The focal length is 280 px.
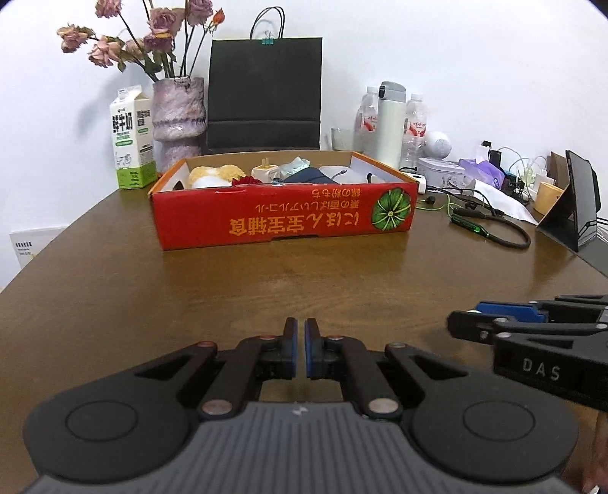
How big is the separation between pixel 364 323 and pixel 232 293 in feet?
0.393

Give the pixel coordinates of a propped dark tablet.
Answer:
(581,205)

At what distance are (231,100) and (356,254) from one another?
469 millimetres

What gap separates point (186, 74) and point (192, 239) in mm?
453

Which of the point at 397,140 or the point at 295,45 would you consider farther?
the point at 397,140

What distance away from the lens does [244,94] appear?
0.551 metres

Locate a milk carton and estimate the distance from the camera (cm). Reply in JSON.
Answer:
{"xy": [133, 140], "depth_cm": 49.8}

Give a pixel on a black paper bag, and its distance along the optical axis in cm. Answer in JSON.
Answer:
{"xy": [266, 94], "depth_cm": 55.7}

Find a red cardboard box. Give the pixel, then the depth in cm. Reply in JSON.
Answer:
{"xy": [281, 222], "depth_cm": 32.9}

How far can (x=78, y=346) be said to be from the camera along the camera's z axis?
0.574 ft

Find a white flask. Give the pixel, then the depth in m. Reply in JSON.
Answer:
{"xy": [390, 121], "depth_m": 0.573}

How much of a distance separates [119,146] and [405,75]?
753 millimetres

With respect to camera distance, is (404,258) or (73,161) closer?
(404,258)

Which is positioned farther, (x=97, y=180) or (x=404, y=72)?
(x=97, y=180)

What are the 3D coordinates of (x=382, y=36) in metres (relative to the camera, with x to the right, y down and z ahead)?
(0.216, -0.590, 0.576)

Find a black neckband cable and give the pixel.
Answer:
[494,227]

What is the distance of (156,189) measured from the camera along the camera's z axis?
11.71 inches

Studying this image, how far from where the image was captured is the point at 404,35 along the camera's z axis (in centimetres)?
57.2

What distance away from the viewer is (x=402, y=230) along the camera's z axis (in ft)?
1.250

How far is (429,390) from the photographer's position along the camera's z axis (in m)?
0.062

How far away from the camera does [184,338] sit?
0.202 meters

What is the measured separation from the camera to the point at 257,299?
248 mm

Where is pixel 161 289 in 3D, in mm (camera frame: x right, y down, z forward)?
(-137, 34, 252)
